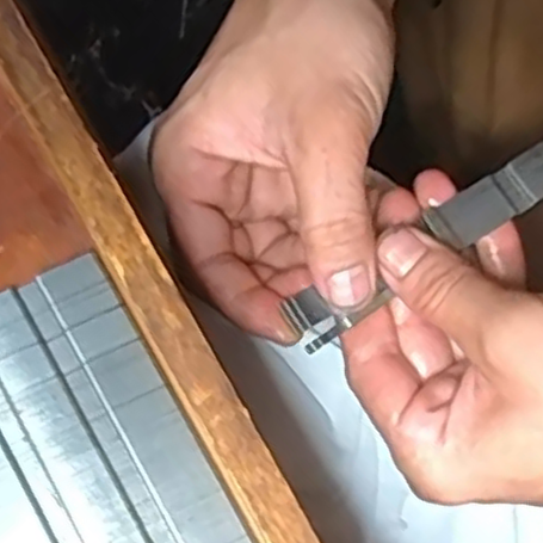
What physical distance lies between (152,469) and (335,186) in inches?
4.35

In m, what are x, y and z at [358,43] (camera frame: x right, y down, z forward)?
(0.027, -0.070, 0.285)

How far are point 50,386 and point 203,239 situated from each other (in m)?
0.091

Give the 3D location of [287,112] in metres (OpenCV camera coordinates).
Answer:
(0.004, -0.050, 0.286)

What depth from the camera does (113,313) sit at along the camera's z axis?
0.811ft

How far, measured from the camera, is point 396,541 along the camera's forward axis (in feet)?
1.245

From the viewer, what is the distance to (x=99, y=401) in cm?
23.9

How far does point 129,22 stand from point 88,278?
3.352ft

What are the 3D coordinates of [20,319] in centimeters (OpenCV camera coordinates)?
(-7.4, 1.4, 24.4)

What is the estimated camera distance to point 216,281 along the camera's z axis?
0.306 metres

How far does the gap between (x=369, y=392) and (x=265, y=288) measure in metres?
0.054

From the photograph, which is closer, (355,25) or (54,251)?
(54,251)

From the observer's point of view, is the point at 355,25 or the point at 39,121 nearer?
the point at 39,121

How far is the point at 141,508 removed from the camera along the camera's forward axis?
231 millimetres

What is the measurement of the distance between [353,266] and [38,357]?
0.371 ft

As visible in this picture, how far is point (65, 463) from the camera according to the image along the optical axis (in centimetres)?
23.1

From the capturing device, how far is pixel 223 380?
0.719 feet

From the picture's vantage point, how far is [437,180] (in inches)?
12.66

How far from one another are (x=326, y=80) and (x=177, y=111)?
0.179ft

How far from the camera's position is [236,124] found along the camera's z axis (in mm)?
295
